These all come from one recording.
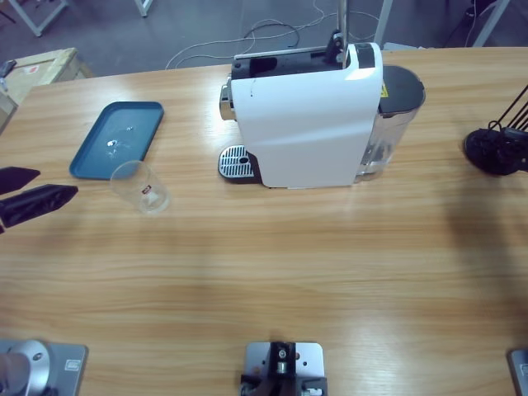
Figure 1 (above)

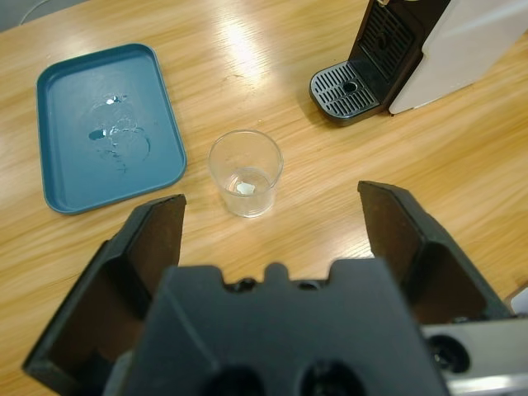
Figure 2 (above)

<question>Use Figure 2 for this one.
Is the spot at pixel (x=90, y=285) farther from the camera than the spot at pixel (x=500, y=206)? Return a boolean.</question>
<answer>False</answer>
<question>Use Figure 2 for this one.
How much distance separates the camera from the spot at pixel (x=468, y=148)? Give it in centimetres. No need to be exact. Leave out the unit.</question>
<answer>34</answer>
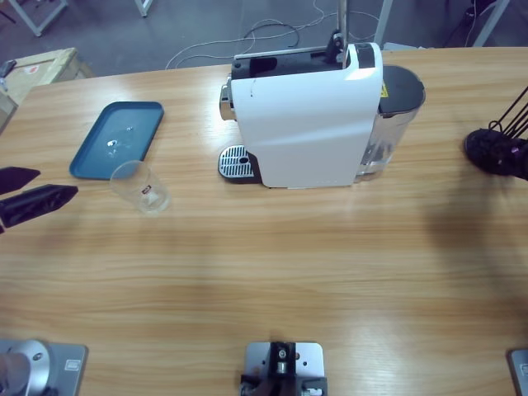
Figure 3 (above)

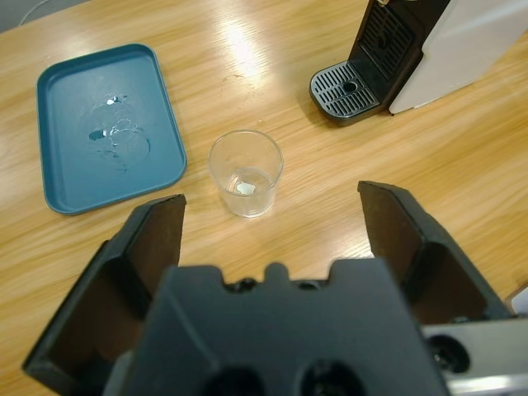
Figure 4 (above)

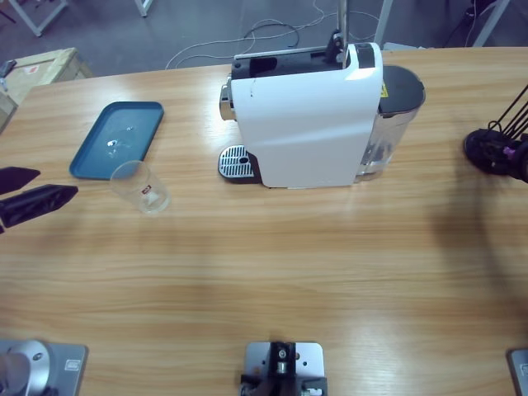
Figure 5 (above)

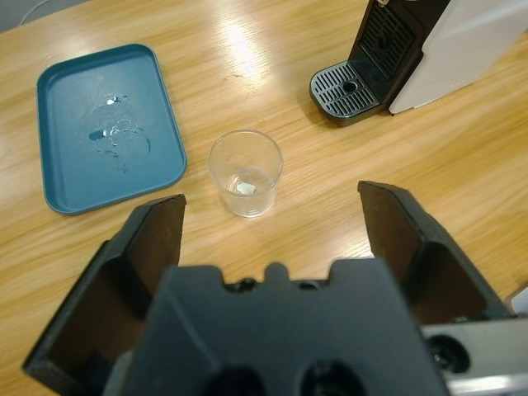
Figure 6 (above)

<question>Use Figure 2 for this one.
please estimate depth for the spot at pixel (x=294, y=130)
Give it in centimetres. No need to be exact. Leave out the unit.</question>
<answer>34</answer>
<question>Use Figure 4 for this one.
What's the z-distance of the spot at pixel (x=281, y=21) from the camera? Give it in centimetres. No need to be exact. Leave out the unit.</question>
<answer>40</answer>
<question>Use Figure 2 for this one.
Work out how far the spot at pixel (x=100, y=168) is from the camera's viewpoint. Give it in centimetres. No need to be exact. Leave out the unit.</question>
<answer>31</answer>
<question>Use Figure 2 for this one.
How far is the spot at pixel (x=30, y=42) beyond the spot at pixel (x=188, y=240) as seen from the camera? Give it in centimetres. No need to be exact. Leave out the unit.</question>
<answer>7</answer>
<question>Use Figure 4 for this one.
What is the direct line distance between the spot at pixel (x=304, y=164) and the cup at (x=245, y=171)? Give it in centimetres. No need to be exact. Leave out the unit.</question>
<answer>8</answer>
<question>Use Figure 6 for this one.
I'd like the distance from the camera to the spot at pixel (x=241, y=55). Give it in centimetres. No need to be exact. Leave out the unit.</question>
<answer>37</answer>
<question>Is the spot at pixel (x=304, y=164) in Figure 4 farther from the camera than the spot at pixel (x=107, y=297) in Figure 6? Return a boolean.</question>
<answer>True</answer>
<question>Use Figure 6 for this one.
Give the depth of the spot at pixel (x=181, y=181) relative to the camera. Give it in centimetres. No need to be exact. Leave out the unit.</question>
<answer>31</answer>
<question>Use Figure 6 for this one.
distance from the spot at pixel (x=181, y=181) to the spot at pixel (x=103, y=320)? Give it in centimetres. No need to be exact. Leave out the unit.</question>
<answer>26</answer>
